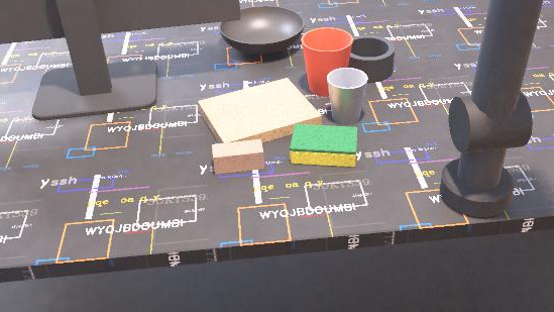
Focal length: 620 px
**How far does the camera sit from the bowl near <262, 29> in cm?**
131.1

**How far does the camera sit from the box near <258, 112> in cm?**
104.0

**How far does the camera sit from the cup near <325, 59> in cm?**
105.1

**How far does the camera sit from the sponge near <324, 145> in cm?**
94.6

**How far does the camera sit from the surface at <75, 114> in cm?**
108.3

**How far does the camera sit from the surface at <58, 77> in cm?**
118.0

